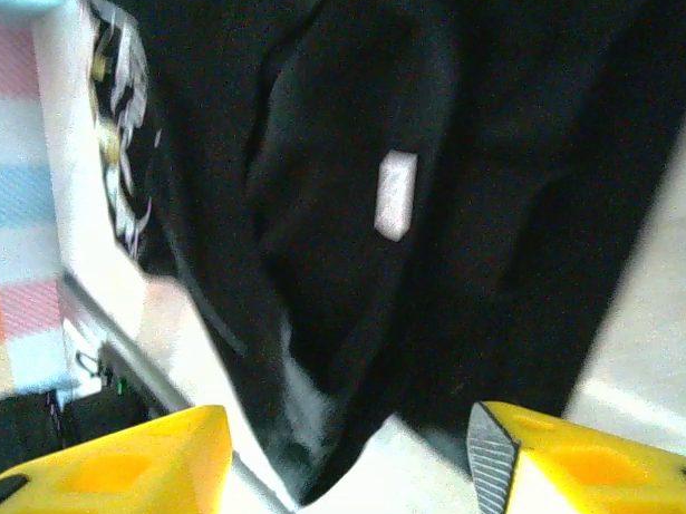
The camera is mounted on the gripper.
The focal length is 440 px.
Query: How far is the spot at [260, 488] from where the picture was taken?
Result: It's roughly 31.8cm from the lens.
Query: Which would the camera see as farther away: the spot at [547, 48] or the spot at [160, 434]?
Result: The spot at [547, 48], it's more distant.
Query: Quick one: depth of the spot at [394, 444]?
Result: The spot at [394, 444] sits about 21.0cm away.
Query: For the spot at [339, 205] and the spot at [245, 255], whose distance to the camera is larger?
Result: The spot at [245, 255], by depth.
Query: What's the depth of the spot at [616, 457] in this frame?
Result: Roughly 6.8cm from the viewpoint.
